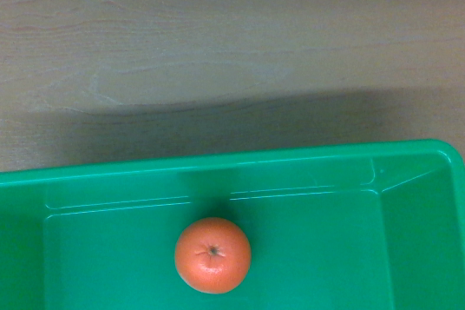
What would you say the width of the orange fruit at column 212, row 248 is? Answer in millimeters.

69

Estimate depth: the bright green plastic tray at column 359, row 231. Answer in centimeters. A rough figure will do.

54

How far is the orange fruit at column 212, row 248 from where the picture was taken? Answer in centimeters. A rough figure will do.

47

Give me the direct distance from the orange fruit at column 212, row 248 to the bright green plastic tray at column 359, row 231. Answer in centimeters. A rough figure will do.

16

